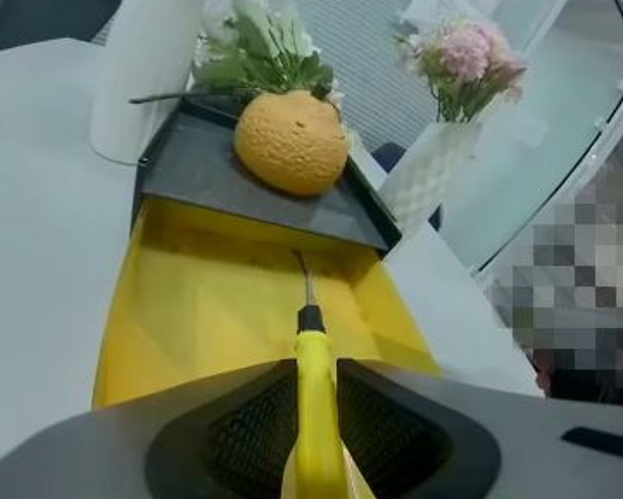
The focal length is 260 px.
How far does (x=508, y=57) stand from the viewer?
163 millimetres

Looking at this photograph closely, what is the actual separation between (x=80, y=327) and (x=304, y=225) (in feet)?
0.524

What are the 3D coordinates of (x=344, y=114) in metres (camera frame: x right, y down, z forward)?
(0.140, -0.577, 1.026)

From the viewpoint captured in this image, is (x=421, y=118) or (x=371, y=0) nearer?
(x=371, y=0)

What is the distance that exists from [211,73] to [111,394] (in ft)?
0.896

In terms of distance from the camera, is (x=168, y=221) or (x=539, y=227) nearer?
(x=168, y=221)

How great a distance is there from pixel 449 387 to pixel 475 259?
2.098 m

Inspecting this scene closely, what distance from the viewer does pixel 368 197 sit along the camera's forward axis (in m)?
0.258

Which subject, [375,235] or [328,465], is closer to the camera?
[328,465]

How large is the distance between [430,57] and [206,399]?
0.841 ft

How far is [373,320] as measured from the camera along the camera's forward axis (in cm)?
22.2

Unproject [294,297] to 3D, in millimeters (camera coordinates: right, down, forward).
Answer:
(-14, 40, 211)

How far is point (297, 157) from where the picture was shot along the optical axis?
7.09 inches

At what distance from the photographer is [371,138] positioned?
3.628ft

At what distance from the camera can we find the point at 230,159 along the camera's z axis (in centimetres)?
20.5

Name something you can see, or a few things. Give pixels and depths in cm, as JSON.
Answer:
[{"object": "open yellow container", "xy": [218, 303], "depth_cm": 17.3}, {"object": "screwdriver", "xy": [313, 413], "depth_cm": 10.3}]

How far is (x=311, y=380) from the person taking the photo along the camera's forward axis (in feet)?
0.373

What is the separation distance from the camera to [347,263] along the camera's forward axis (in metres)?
0.259
